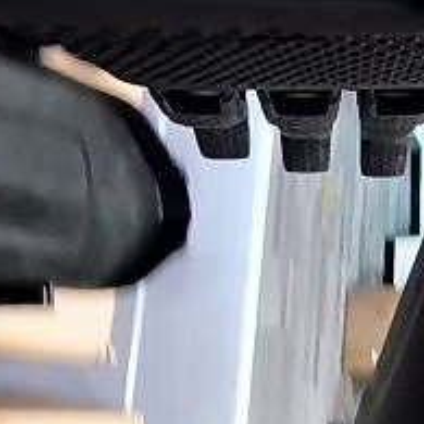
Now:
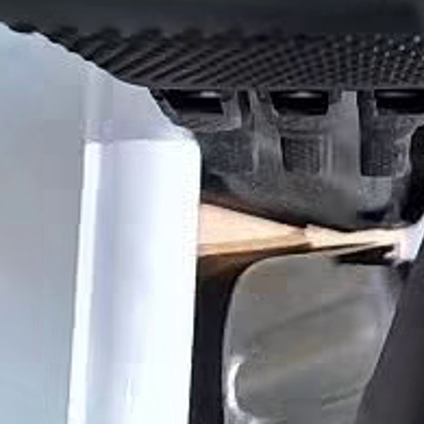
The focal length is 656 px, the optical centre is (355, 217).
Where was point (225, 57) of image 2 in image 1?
on the gripper
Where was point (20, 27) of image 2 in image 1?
on the gripper
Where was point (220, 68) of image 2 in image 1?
on the gripper
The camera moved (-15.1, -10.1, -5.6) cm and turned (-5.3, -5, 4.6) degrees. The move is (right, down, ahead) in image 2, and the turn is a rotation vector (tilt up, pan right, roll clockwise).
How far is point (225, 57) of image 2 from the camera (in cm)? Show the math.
Match in image 1: it moves with the camera, so can't triangulate
Depth ≈ 8.1 cm
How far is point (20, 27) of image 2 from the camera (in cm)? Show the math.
Match in image 1: it moves with the camera, so can't triangulate
Depth ≈ 6.9 cm
